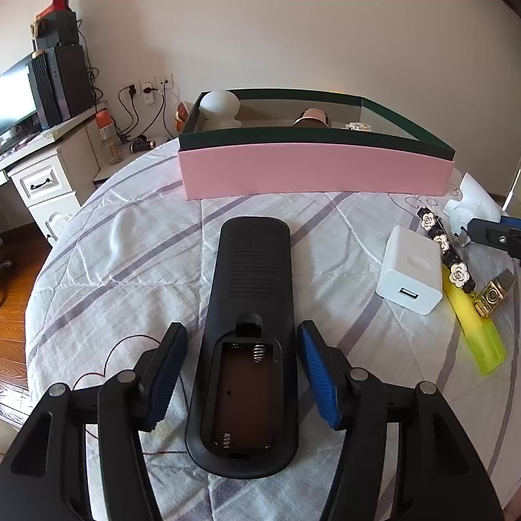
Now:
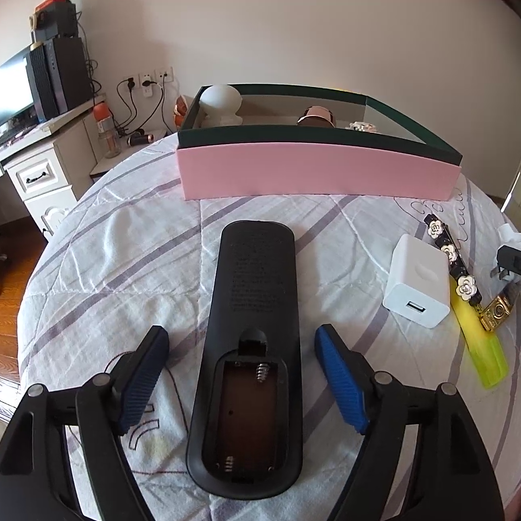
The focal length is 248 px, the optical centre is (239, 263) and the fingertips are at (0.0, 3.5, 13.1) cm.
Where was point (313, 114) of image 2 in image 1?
[309, 116]
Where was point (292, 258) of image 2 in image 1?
[287, 251]
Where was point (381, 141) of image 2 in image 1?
[375, 140]
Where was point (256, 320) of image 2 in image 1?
[252, 305]
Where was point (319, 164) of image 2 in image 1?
[314, 163]
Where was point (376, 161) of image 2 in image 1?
[371, 158]
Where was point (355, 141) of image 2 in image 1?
[350, 140]
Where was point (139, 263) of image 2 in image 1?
[143, 257]
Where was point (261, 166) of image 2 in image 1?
[258, 166]
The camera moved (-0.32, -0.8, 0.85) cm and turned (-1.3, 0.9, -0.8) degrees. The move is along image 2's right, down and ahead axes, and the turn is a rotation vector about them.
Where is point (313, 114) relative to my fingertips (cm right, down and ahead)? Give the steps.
Same point in image 1: (309, 116)
Lens distortion: too large to triangulate
Estimated depth ~ 22.0 cm
Right of the camera ~ 7.8 cm
Down from the camera ~ -15.9 cm
From the fingertips = (right, down, depth) - fingertips = (7.8, -15.9, 22.0) - (0.0, 3.5, 13.1) = (7.8, -19.4, 8.9) cm
Would closing now pinch that exact spot? no
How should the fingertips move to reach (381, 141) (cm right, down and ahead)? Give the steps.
Same point in image 1: (375, 140)
Lens distortion: too large to triangulate
Estimated depth ~ 15.9 cm
Right of the camera ~ 11.5 cm
Down from the camera ~ -9.9 cm
From the fingertips = (right, down, depth) - fingertips = (11.5, -9.9, 15.9) - (0.0, 3.5, 13.1) = (11.5, -13.4, 2.8) cm
Would closing now pinch that exact spot? no
